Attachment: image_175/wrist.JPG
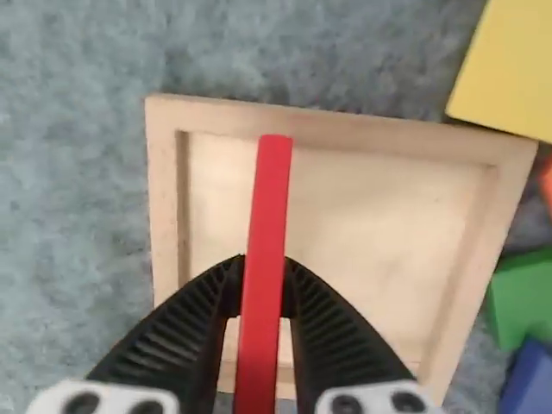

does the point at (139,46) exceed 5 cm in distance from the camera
Yes

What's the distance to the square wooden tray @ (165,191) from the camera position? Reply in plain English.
Close to 13.8 cm.

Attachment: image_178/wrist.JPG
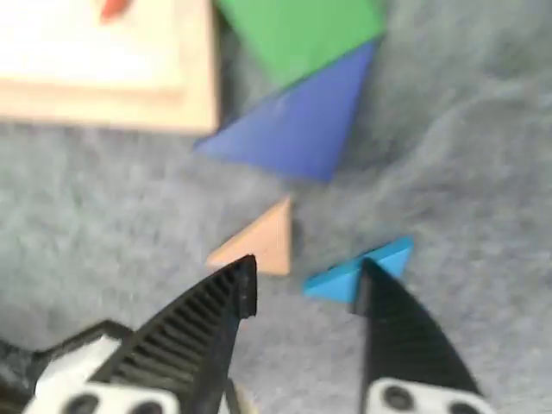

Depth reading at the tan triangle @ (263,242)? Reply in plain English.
Somewhere near 15.9 cm.

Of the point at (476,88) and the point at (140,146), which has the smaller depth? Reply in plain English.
The point at (476,88) is nearer.

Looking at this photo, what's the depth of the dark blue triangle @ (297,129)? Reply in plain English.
13.1 cm, roughly.

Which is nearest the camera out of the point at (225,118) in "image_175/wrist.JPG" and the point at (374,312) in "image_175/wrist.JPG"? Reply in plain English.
The nearer one is the point at (225,118) in "image_175/wrist.JPG".

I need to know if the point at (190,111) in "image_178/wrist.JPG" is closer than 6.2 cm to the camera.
No

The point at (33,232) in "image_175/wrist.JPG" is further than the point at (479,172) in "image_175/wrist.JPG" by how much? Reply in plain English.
Around 3.1 cm deeper.

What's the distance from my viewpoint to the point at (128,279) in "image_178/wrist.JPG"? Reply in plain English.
The point at (128,279) in "image_178/wrist.JPG" sits about 18.1 cm away.

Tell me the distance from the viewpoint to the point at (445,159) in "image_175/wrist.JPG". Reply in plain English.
It's about 12.7 cm away.

